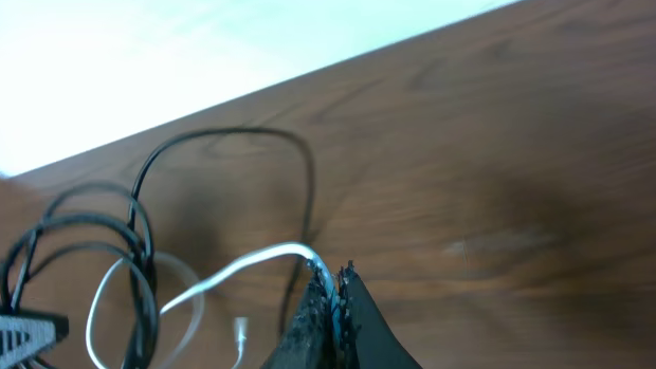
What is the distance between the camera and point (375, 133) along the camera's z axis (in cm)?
40.1

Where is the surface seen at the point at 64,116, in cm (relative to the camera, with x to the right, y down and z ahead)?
(-51.2, -13.1, 65.2)

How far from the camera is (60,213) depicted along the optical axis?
630mm

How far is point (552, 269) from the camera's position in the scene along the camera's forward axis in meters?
0.256

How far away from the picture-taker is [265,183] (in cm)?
43.7

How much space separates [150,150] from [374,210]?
45.5 cm

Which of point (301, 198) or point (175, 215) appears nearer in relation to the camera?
point (301, 198)

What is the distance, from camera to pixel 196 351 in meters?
0.352

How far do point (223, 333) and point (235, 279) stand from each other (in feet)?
0.183

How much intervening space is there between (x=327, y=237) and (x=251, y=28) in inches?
12.26

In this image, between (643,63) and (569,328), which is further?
(643,63)

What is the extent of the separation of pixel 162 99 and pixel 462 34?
490 mm

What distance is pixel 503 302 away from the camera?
259 mm

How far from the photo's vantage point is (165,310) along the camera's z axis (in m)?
0.399

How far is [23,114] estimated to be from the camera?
659 mm

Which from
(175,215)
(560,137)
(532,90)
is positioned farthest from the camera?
(175,215)

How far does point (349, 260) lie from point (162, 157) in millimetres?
410

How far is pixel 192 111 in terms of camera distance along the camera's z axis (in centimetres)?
61.1

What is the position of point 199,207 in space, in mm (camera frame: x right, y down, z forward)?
(-176, 32, 468)

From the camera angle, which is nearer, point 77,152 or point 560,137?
point 560,137

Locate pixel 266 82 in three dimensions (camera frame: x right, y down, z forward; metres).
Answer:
(-0.099, -0.162, 0.544)

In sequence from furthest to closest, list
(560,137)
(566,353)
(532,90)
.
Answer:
1. (532,90)
2. (560,137)
3. (566,353)

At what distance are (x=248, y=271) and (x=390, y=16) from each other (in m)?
0.360
